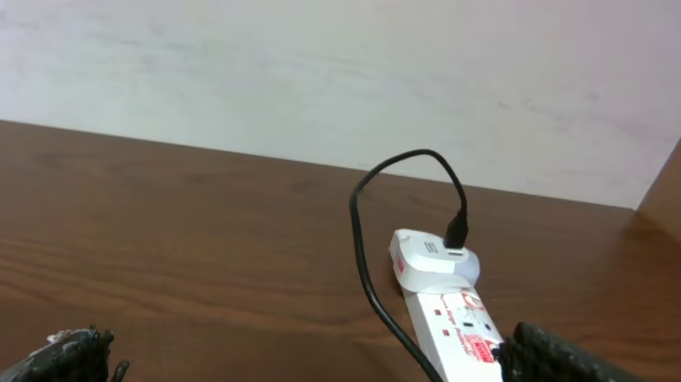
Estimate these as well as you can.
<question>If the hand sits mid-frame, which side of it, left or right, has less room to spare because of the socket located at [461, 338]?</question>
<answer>Right</answer>
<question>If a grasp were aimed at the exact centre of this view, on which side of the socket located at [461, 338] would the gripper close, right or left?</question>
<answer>Left</answer>
